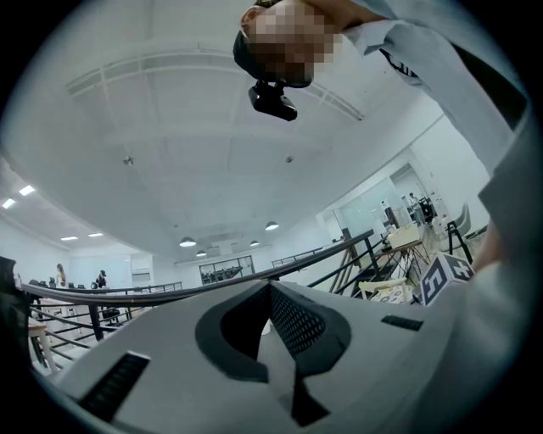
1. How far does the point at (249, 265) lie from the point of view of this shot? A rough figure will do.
approximately 6.6 m
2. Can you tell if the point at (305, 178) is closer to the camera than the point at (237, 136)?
nope
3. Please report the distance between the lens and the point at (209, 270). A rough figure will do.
approximately 6.0 m
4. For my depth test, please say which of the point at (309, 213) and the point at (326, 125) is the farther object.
the point at (309, 213)
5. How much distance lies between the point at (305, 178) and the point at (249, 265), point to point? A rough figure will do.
approximately 5.2 m
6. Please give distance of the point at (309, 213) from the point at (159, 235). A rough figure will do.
approximately 5.7 m
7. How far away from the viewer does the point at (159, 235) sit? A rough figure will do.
approximately 4.0 m
